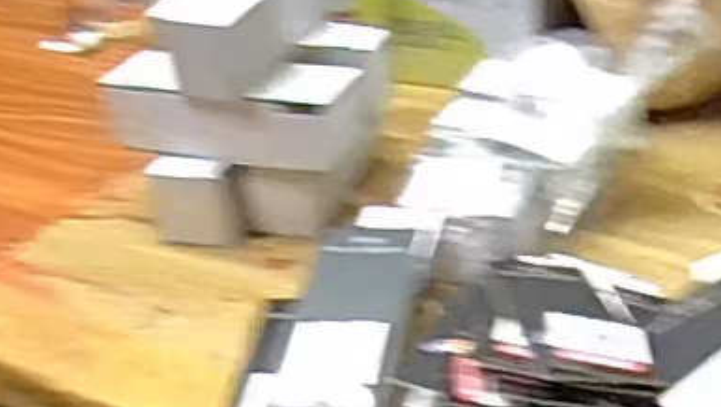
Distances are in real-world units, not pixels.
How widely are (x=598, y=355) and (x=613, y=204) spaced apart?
182 mm

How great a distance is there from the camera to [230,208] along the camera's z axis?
0.56 meters

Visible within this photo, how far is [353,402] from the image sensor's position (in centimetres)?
43.9

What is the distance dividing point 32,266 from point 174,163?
0.295 feet

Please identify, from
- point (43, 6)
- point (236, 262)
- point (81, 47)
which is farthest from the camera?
point (43, 6)

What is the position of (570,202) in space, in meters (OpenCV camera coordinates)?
(0.105, 0.000, 0.528)

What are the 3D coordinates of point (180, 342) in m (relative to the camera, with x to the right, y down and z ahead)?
(-0.081, 0.062, 0.499)

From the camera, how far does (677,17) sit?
0.50 meters

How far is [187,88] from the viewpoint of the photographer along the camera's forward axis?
54.0 centimetres

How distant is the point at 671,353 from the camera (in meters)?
0.40

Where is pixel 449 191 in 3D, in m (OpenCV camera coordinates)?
(0.043, -0.006, 0.518)

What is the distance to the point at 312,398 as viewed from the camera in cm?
44.2

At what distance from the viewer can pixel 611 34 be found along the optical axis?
60.7 centimetres

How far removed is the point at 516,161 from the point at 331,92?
0.10 metres

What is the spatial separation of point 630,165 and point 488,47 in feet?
0.46

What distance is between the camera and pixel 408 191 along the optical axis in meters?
0.52

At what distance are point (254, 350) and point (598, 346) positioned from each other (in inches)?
6.08

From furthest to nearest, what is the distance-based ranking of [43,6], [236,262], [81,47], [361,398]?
[43,6] → [81,47] → [236,262] → [361,398]

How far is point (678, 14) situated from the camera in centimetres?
49.9

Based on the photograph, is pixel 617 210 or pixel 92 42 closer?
pixel 617 210

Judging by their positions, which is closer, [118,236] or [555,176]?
[555,176]

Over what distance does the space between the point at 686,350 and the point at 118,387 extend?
0.24 m

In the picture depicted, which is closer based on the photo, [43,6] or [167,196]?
[167,196]
